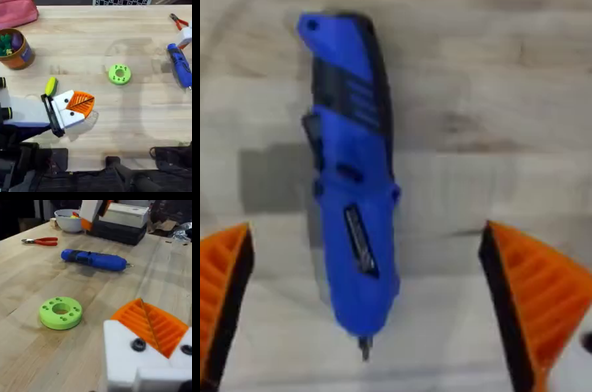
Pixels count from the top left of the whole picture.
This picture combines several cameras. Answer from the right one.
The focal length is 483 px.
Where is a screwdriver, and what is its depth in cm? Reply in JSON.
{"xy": [352, 186], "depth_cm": 28.6}
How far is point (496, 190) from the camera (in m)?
0.342
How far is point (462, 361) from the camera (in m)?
0.382
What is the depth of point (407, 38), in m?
0.304
